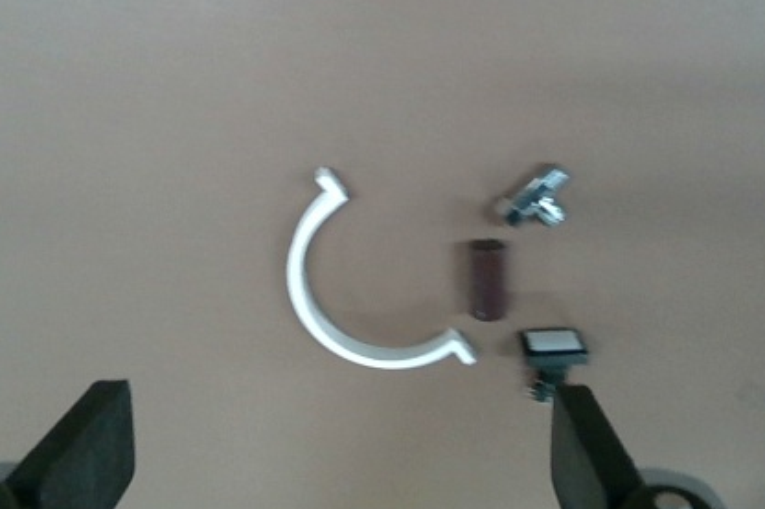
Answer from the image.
The curved white strip at pixel <447, 344> is positioned to the gripper's right.
The brown cylinder at pixel <488, 252> is positioned to the gripper's right.
The forward distance from the fingertips along the gripper's axis to the brown cylinder at pixel <488, 252> is 40 cm.
The axial distance from the jaws to the curved white strip at pixel <447, 344> is 41 cm.
